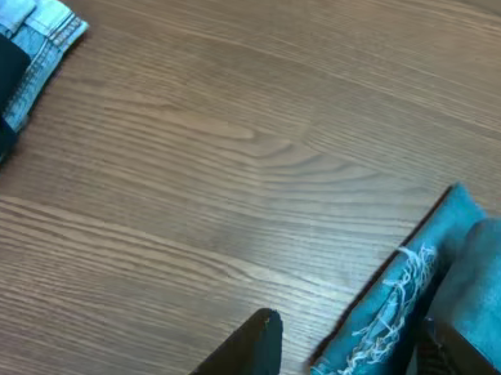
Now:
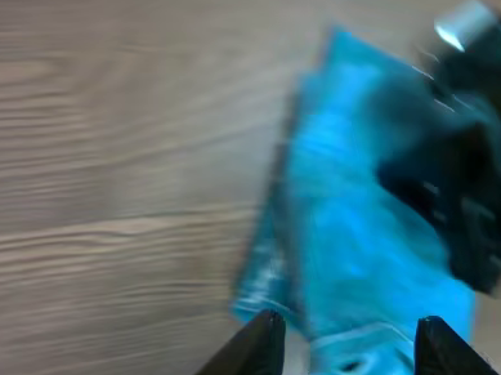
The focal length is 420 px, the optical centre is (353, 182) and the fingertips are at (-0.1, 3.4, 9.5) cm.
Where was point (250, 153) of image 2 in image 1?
[365, 251]
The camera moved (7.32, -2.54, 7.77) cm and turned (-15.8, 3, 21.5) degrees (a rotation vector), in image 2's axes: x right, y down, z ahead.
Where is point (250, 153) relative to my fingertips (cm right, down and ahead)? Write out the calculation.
In image 1: (365, 251)
Lens distortion: small
Without the rotation = (365, 251) rotated by (15.8, -3, -21.5) degrees = (346, 132)
Disparity in x = 346 − 250 = 96 px
Pixels from centre = 346 − 353 = -7 px
Depth = (focal length × move right − pixels from centre × move ahead) / disparity = (420 × 7.32 − (-7) × 7.77) / 96 = (3074.4 − (-54.39)) / 96 = 3128.79 / 96 = 32.6 cm
Right of the camera = (x − centre x) × depth / focal length = (250 − 353) × 32.6 / 420 = -8.0 cm
Down from the camera = (y − centre y) × depth / focal length = (153 − 182) × 32.6 / 420 = -2.3 cm
From the fingertips = (right, down, depth) − fingertips = (-8.0, -2.3, 32.6) − (-0.1, 3.4, 9.5) = (-7.9, -5.7, 23.1) cm
If I closed now, would that point be between the fingertips? no
